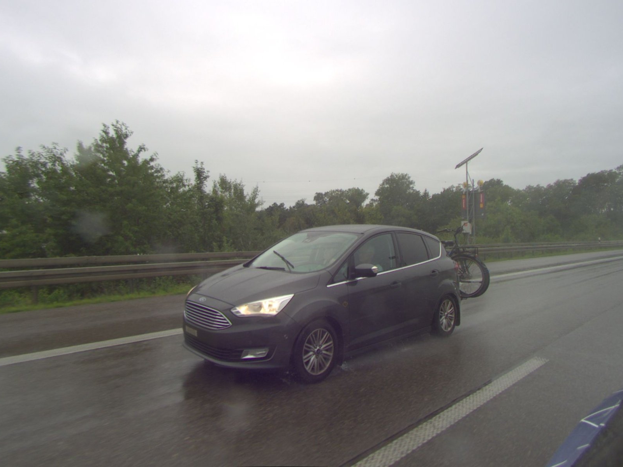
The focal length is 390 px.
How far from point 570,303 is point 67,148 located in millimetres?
16546

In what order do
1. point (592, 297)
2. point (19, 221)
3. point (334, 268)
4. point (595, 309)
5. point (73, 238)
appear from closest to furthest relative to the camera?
point (334, 268) < point (595, 309) < point (592, 297) < point (19, 221) < point (73, 238)

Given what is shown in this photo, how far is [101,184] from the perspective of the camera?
14.3m

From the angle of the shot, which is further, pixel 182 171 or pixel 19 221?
pixel 182 171

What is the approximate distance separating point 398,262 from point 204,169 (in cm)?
1672

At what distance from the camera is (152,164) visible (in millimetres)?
15039

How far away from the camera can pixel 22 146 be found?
578 inches

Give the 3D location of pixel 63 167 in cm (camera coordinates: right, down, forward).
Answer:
(-925, -236, 1378)

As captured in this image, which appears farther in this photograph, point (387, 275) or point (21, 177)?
point (21, 177)

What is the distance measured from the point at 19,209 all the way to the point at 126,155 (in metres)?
4.13

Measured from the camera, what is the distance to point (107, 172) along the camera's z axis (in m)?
14.4

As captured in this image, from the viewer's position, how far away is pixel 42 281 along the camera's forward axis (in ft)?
24.5

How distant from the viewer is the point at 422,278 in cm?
524

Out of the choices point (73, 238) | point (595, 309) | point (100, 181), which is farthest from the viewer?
point (73, 238)

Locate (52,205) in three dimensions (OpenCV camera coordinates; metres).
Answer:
(-9.79, -1.02, 13.95)

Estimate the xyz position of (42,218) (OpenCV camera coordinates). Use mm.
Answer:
(-9503, -485, 13005)

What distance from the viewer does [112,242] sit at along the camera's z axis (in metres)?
13.4

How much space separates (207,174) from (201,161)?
79cm

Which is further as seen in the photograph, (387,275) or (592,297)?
(592,297)

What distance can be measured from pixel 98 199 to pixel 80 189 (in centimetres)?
151

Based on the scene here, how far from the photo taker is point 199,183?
2003 centimetres

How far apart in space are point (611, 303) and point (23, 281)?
39.4ft

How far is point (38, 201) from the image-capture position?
14.0 meters
